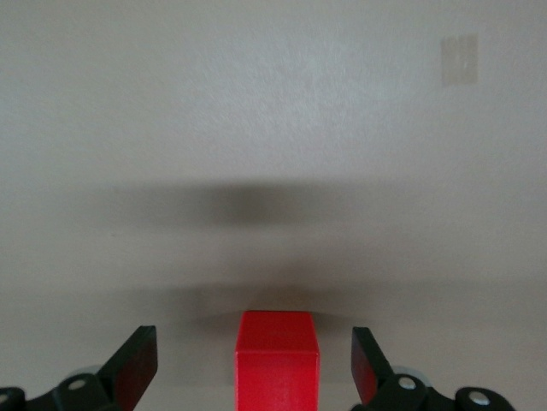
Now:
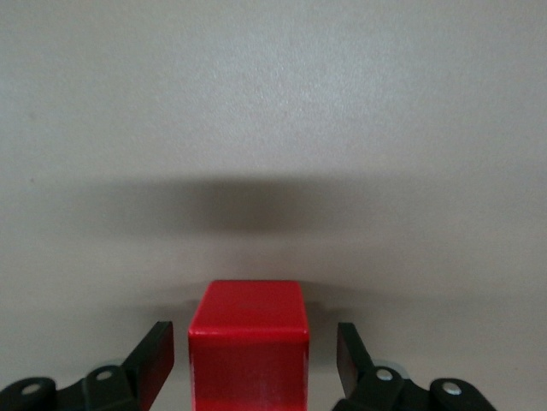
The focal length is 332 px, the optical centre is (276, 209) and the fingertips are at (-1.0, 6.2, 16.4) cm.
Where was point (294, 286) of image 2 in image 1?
[307, 316]
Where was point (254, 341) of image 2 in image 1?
[279, 361]
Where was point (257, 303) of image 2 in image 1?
[280, 331]
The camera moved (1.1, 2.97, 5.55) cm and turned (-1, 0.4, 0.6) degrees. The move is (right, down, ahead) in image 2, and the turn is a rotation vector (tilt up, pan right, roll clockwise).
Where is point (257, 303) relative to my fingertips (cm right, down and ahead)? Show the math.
In image 1: (280, 331)
Lens distortion: small
With the camera's turn undone = (280, 331) rotated by (1, -0.4, -0.6) degrees = (279, 324)
Parallax in x = 279 - 257 = 22 px
Pixels from centre = 279 - 276 = 3 px
Depth = (focal length * move right - pixels from centre * move ahead) / parallax = (332 * 1.1 - 3 * 5.55) / 22 = (365.2 - 16.65) / 22 = 348.55 / 22 = 15.8 cm
Right of the camera = (x - centre x) * depth / focal length = (257 - 276) * 15.8 / 332 = -0.9 cm
Down from the camera = (y - centre y) * depth / focal length = (303 - 209) * 15.8 / 332 = 4.5 cm
From the fingertips = (right, down, depth) - fingertips = (-0.9, 4.5, 15.8) - (-1.0, 6.2, 16.4) = (0.1, -1.7, -0.6) cm
Between the fingers? maybe
